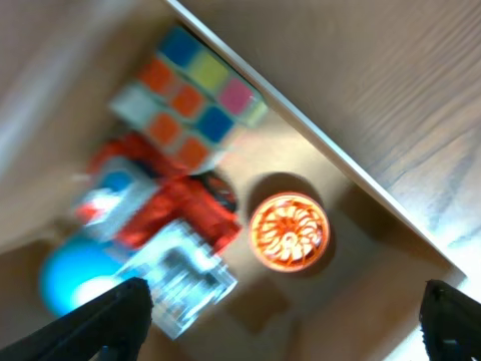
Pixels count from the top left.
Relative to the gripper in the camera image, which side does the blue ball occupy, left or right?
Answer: left
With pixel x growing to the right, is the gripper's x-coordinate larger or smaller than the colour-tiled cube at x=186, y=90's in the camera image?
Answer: larger
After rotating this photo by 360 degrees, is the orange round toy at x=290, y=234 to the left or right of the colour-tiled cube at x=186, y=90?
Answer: right
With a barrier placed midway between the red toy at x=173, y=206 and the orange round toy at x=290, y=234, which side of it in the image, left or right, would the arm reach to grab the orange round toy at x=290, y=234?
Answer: right
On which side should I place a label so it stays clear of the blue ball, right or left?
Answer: right
